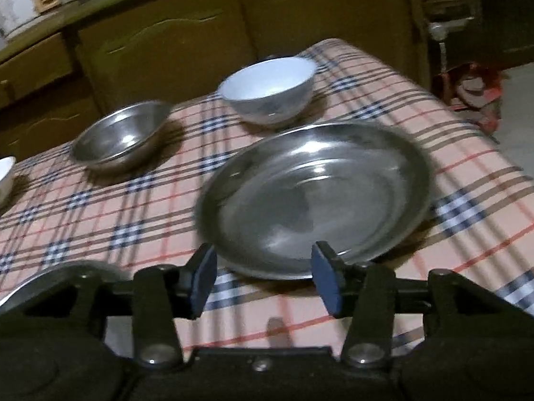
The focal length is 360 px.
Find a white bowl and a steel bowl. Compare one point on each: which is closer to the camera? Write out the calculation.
White bowl: pixel (285, 96), depth ≈ 40.9 cm
Steel bowl: pixel (351, 184), depth ≈ 32.3 cm
Comparison: 32.3 < 40.9
Closer to the camera: steel bowl
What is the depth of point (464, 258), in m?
0.218
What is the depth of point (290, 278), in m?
0.222
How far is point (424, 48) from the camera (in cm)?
78.3
